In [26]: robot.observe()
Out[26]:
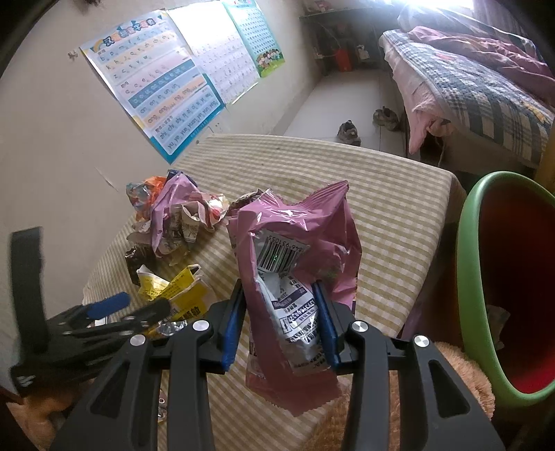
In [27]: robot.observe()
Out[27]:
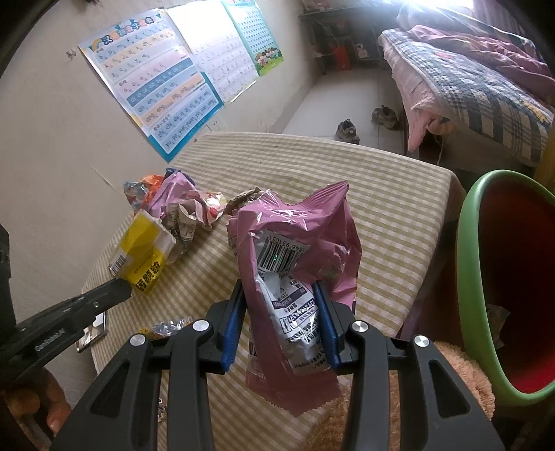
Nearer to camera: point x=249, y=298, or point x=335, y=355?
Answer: point x=335, y=355
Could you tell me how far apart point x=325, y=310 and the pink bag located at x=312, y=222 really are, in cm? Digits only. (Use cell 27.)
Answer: 4.1
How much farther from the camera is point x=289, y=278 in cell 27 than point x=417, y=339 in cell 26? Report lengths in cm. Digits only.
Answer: 3.9
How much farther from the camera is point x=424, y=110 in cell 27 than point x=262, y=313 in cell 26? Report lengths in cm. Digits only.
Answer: 15.9
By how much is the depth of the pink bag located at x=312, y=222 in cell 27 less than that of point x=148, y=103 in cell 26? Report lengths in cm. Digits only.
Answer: 41.5
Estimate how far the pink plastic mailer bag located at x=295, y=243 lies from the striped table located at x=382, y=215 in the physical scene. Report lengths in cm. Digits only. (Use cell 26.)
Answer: 14.1
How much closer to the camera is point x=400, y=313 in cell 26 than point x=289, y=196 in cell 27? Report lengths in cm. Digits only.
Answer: 11.1
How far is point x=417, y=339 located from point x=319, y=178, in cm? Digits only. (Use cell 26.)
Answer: 22.6
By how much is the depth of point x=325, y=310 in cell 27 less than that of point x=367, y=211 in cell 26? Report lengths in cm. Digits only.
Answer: 11.8
